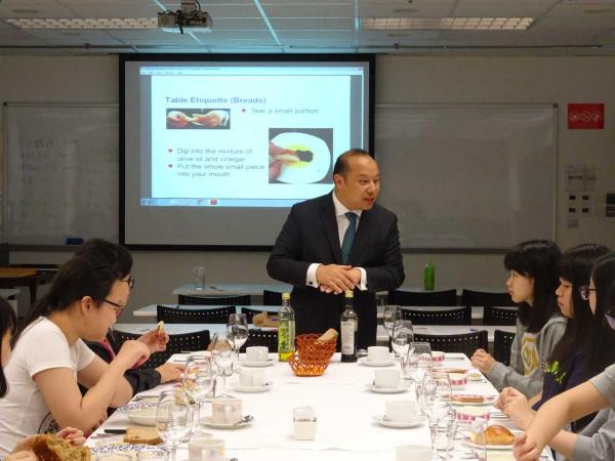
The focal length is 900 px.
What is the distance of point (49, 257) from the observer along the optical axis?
930 centimetres

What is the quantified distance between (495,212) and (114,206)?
387 cm

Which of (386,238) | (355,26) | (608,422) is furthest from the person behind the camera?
(355,26)

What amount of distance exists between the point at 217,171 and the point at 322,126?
112cm

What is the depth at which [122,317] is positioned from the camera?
9430 millimetres

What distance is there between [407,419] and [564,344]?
713 millimetres

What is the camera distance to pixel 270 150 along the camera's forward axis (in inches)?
348

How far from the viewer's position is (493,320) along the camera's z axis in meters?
6.09

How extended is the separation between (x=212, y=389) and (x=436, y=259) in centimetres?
635

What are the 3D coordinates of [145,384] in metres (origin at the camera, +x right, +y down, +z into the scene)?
(-0.60, 0.57, 3.33)

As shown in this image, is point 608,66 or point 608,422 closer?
point 608,422

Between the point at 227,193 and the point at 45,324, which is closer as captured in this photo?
the point at 45,324

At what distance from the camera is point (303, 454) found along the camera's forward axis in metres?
2.41

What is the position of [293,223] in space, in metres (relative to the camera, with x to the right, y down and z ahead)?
(-0.07, -0.04, 4.77)

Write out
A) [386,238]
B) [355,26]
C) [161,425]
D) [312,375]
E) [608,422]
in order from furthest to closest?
[355,26]
[386,238]
[312,375]
[608,422]
[161,425]

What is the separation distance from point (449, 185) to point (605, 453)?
6.69m

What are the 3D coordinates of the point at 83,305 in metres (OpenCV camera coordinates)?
(-0.72, 0.24, 2.89)

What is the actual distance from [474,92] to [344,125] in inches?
54.2

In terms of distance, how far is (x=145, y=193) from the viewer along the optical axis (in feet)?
29.5

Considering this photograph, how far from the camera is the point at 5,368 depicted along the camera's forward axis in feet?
9.09

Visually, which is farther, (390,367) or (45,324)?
(390,367)

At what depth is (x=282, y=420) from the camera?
2805 millimetres

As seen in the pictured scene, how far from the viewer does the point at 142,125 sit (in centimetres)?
889
